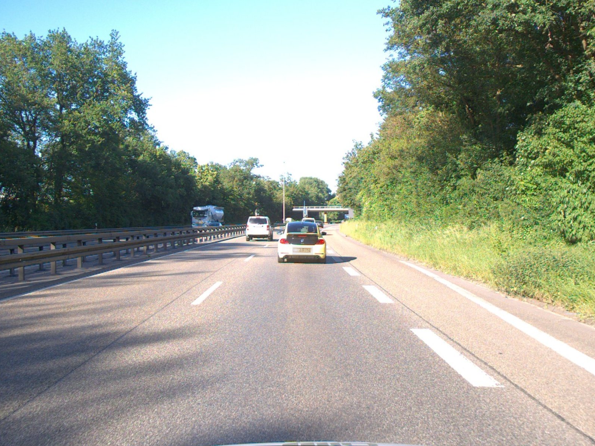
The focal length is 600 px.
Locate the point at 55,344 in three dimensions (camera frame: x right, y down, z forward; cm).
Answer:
(-296, 142, 736)

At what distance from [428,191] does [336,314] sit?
29999 millimetres

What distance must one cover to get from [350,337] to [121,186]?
72.5m

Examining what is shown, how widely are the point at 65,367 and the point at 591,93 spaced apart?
20879mm

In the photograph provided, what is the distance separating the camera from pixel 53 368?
614 cm

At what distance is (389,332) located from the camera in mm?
8350

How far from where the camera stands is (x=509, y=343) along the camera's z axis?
7839 millimetres

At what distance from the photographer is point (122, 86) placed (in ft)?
202

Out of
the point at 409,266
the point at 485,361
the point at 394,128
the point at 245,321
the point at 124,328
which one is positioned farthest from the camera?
the point at 394,128

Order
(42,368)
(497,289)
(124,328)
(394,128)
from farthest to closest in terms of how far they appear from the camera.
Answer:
1. (394,128)
2. (497,289)
3. (124,328)
4. (42,368)

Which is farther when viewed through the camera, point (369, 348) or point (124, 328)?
point (124, 328)

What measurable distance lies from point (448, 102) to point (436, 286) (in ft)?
63.3

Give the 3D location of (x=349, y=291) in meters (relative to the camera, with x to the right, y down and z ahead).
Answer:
(1.14, 1.42, 13.12)

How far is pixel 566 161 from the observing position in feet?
64.8

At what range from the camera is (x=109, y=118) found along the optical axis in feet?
189

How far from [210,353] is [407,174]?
37706 mm

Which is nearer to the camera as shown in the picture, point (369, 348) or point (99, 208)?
point (369, 348)

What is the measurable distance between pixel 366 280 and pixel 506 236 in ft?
33.6

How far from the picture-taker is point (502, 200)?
26.7 m

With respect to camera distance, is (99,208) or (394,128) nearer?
(394,128)

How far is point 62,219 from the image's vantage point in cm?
5860

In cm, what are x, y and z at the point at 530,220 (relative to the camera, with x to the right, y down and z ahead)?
(863, -7, 2224)

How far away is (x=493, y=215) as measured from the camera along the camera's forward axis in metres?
27.8
